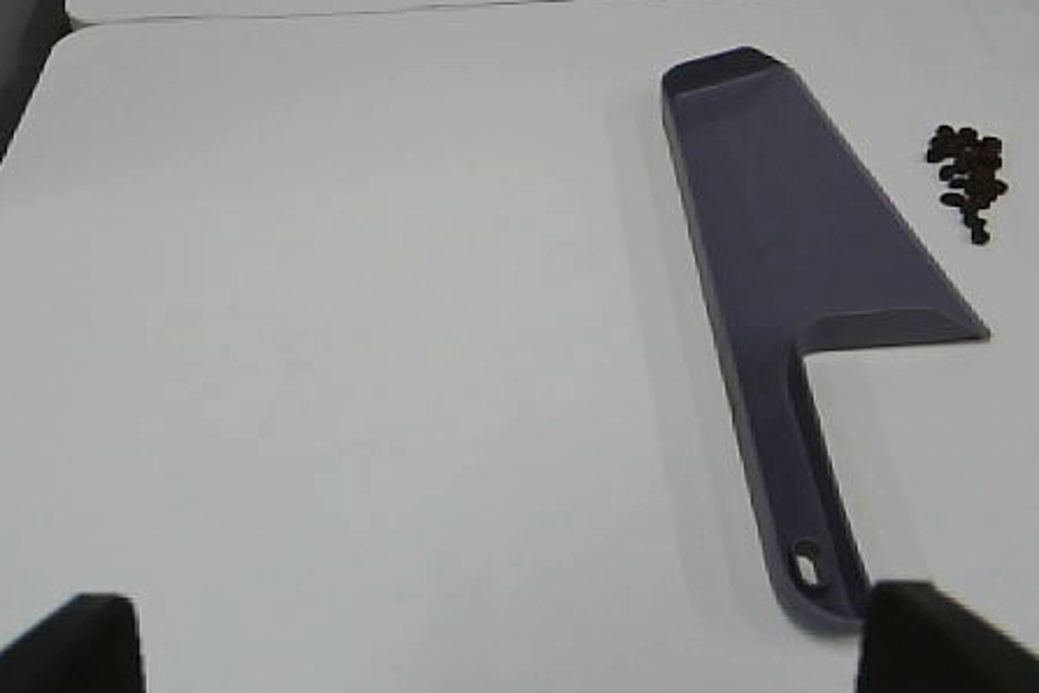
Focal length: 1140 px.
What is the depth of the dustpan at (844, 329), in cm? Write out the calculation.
Physical size ≈ 10.9 cm
Endpoints: (720, 359), (964, 302)
Apparent size = √((964 - 720)² + (359 - 302)²) = 251 px
Distance from the camera = focal length · physical size / apparent size = 1140 · 10.9 / 251 = 49.5 cm
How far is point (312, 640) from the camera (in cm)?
40.0
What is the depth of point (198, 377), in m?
0.490
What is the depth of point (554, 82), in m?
0.619
